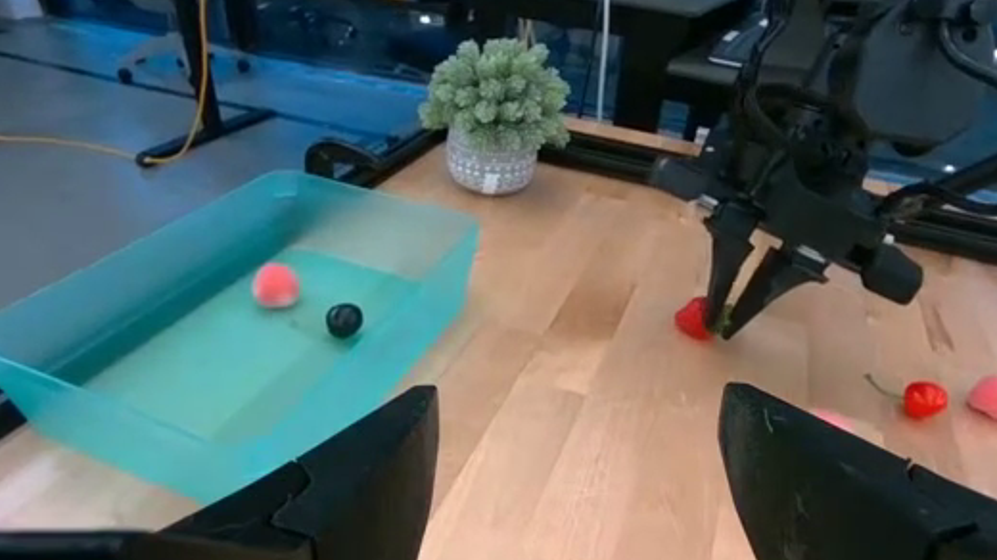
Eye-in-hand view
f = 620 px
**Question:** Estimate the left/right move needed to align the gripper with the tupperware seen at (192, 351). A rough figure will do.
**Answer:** Left: 23 centimetres

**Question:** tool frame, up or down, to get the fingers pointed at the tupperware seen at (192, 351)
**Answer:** Down

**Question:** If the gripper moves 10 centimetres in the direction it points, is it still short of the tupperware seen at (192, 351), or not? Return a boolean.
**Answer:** True

